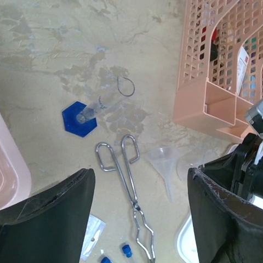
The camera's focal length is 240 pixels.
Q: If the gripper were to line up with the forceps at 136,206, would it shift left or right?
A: left
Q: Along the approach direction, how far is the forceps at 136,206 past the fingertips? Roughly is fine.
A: 10 cm
